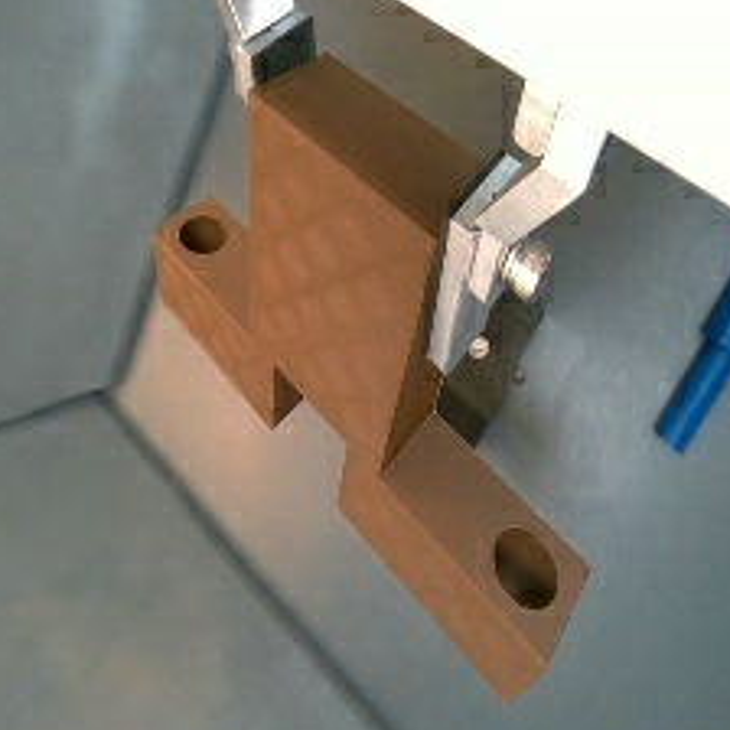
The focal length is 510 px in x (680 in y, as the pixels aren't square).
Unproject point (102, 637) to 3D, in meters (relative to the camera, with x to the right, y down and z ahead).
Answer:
(-0.185, 0.145, 0.349)

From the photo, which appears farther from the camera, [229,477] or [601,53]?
[229,477]

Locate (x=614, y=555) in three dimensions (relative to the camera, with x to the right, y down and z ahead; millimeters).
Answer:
(142, 81, 297)

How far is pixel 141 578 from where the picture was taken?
1.209 feet

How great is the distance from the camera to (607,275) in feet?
0.957

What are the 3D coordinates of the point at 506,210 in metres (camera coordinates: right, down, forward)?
(0.028, -0.023, 0.102)

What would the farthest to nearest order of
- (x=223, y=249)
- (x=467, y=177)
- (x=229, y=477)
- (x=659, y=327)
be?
(x=229, y=477), (x=659, y=327), (x=223, y=249), (x=467, y=177)

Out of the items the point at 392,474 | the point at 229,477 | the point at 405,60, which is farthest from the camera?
the point at 229,477

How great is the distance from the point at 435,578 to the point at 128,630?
11.21 inches

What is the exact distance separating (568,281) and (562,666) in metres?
0.171

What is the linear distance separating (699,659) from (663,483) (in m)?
0.073

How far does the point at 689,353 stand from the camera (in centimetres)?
28.0

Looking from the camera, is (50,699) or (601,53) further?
(50,699)

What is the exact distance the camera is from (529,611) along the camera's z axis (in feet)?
0.482

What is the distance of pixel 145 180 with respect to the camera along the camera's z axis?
37.6 cm

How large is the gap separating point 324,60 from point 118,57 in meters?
0.274

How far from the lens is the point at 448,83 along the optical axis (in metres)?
0.317

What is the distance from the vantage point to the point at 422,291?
11.7 centimetres

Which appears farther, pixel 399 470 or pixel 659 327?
pixel 659 327

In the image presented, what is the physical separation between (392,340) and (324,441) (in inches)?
9.28

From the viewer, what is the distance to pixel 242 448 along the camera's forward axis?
0.384 meters

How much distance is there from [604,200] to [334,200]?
22.1 cm

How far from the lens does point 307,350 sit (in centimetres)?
15.9
